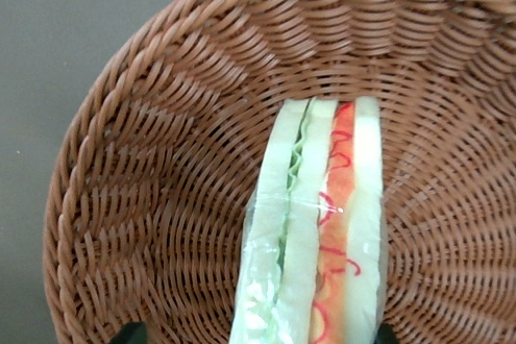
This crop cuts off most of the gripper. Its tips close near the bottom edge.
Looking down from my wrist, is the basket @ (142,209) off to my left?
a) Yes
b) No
a
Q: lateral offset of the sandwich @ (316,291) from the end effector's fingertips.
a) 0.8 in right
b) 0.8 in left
a
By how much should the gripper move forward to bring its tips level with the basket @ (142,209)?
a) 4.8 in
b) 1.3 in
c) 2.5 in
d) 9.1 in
c
